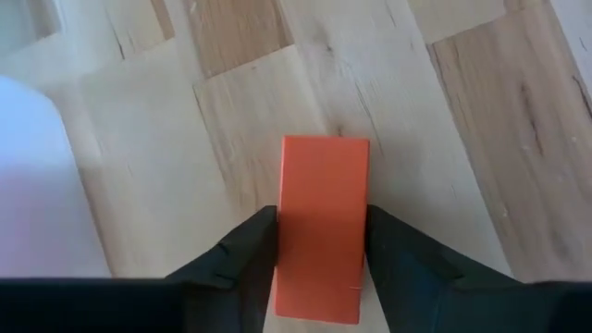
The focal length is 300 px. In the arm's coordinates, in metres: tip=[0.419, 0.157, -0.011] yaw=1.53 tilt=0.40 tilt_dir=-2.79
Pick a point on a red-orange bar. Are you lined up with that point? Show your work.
Red-orange bar: at (322, 227)
Going straight down, the gripper lands at: (326, 221)
Offset right in the picture ≈ 0.000 m
Offset up in the picture ≈ 0.000 m
Picture right, in the arm's axes = (cos(yaw), sin(yaw)) = (cos(1.53), sin(1.53)) = (0.041, 0.999)
Picture up, in the arm's axes = (-sin(yaw), cos(yaw)) = (-0.999, 0.041)
Move = offset right * picture right + offset up * picture up = 0.000 * (0.041, 0.999) + 0.000 * (-0.999, 0.041) = (0.000, 0.000) m
New position = tip + move = (0.419, 0.157) + (0.000, 0.000) = (0.419, 0.157) m
Length of the move = sqrt(0.000^2 + 0.000^2) = 0.000 m
Lined up (within 0.02 m)? 0.000 < 0.02, so yes
